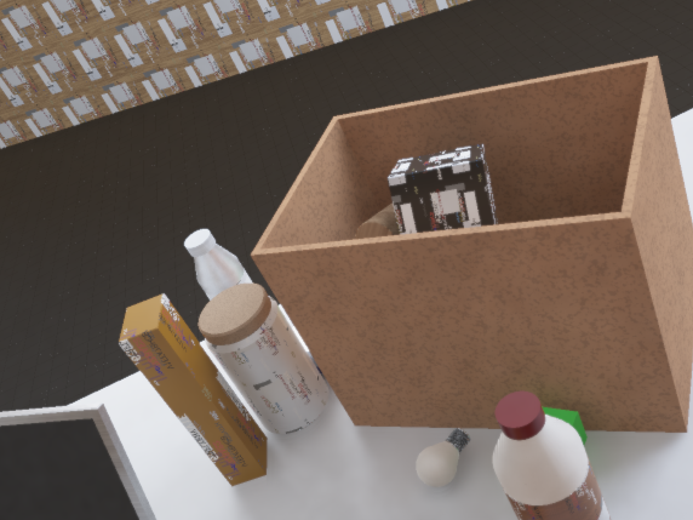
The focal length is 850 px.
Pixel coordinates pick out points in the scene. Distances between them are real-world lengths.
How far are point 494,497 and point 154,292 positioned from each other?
193.6 centimetres

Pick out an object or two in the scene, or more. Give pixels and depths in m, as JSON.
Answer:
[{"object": "bottle", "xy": [550, 483], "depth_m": 0.547}, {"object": "bulb", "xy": [441, 460], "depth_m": 0.700}, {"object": "jar", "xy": [263, 358], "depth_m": 0.777}, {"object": "box", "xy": [194, 389], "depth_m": 0.740}]

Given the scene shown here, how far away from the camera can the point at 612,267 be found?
22.57 inches

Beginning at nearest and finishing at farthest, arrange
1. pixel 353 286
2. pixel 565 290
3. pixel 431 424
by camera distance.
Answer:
pixel 565 290 < pixel 353 286 < pixel 431 424

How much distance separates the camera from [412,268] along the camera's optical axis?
63.9 cm

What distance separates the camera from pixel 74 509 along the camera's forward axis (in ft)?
2.357

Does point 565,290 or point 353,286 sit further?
point 353,286

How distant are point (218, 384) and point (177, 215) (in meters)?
2.104

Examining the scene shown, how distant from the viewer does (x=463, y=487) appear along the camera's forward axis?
70.8cm

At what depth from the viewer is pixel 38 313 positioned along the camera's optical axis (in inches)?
105.85

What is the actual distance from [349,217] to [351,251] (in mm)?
177

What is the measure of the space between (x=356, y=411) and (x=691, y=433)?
0.292 metres

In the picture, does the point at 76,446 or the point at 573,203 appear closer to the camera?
the point at 76,446

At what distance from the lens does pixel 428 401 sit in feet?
2.451

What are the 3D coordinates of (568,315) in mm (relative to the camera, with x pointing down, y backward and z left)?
(41, -618, -162)

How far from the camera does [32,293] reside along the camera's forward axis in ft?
9.210

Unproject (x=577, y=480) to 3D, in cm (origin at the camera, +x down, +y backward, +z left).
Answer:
(14.4, -55.5, -15.1)

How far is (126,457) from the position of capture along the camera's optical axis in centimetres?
67.9
